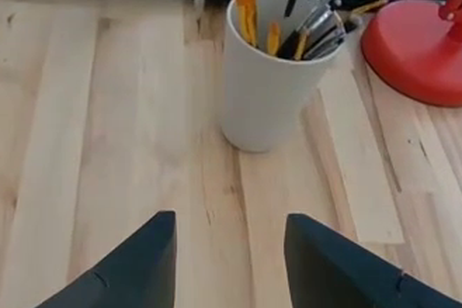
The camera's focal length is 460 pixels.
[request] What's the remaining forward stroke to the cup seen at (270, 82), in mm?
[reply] 232 millimeters
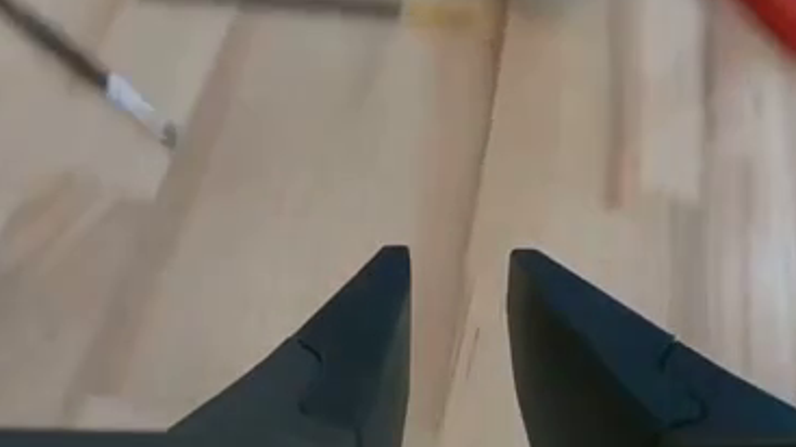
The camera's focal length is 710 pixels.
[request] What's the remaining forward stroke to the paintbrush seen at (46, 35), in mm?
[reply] 206 millimeters
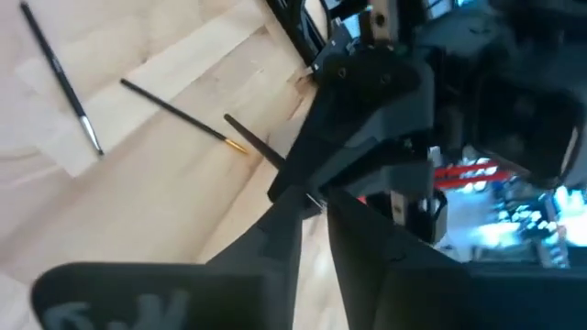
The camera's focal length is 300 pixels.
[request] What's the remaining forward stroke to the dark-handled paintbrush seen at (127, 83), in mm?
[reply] 213 millimeters
